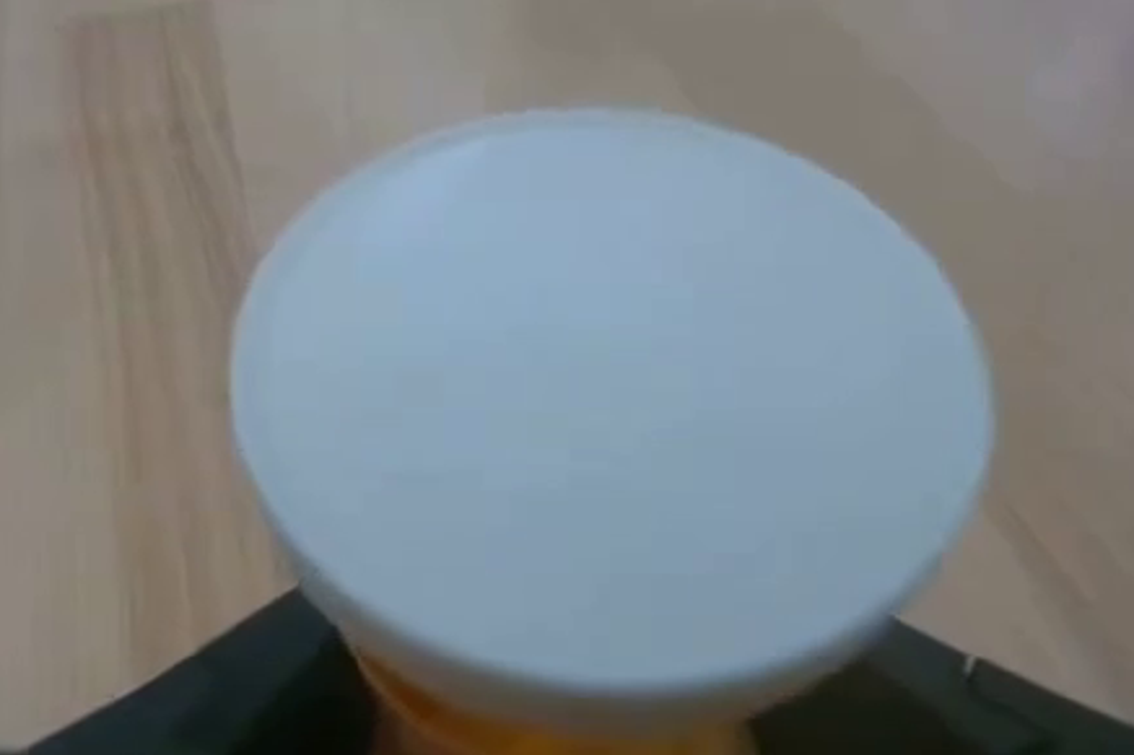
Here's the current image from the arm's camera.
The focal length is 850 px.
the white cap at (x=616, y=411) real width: 5 cm
